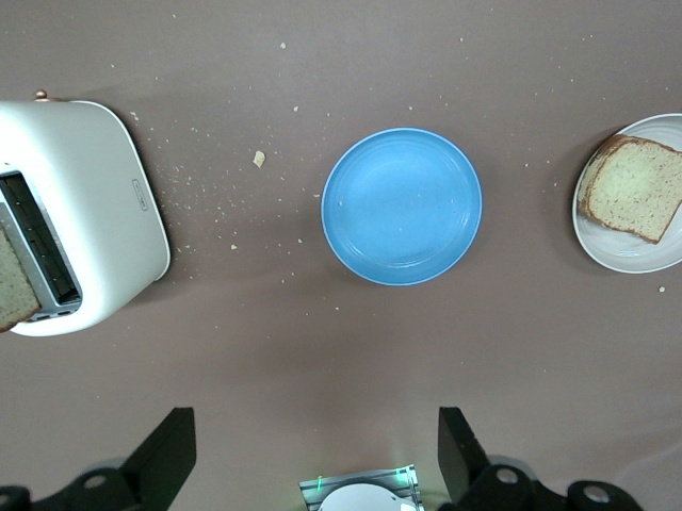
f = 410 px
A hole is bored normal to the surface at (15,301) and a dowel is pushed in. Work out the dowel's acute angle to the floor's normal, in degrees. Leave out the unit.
87
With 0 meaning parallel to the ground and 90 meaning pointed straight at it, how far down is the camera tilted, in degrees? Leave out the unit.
71
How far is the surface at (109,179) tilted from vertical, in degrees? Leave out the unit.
0
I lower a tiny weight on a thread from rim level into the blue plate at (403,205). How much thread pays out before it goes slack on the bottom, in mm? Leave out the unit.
16
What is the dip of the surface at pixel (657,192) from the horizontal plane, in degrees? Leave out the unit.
5
